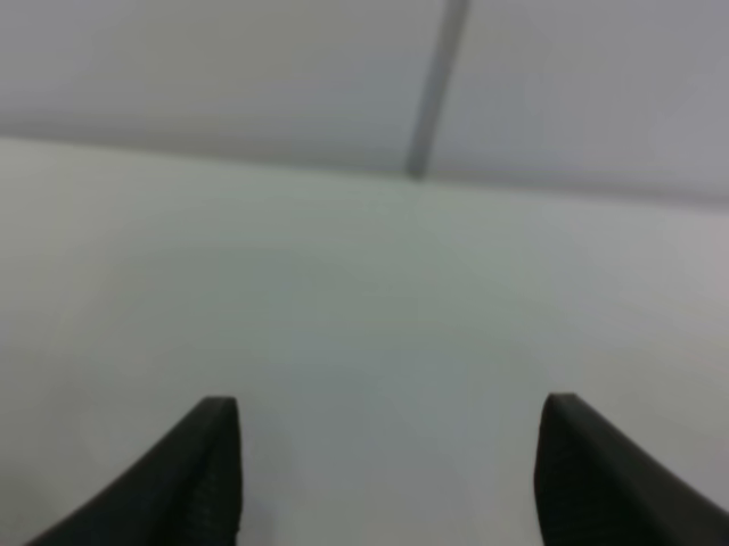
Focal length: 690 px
> closer one? the point at [17, 448] / the point at [457, 360]
the point at [17, 448]
> What is the distance between the camera and the point at [306, 386]?
about 195 mm
> Estimate the distance that separates the point at [457, 118] and the point at [457, 360].
about 185 mm
> If I'm looking through this camera, how far away is the point at [457, 118]?
about 358 mm
> how far the point at [17, 448] from the point at [346, 60]
about 228 mm
> What's the camera's distance to the point at [346, 60]?
about 330 mm
> What's the depth of the point at [658, 79] in this frame?
about 340 mm
